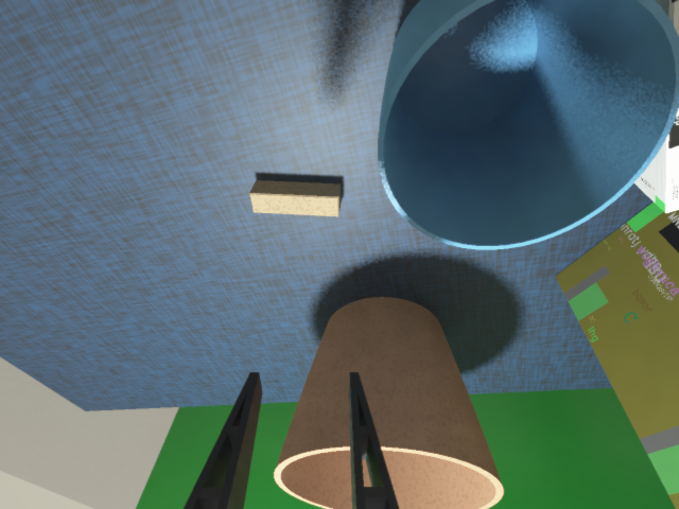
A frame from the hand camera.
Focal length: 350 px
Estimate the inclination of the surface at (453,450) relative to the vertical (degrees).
approximately 7°

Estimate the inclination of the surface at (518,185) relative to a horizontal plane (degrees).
approximately 87°

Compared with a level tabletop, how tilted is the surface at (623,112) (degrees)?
approximately 87°

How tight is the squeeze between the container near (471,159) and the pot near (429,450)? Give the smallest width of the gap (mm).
approximately 127 millimetres

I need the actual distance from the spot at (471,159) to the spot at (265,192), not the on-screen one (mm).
approximately 128 millimetres

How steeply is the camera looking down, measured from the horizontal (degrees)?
approximately 48°

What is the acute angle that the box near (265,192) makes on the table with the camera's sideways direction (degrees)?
approximately 0°

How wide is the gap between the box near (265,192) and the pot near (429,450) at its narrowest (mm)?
approximately 98 millimetres

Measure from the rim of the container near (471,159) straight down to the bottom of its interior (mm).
approximately 96 millimetres

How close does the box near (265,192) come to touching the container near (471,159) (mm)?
approximately 60 millimetres

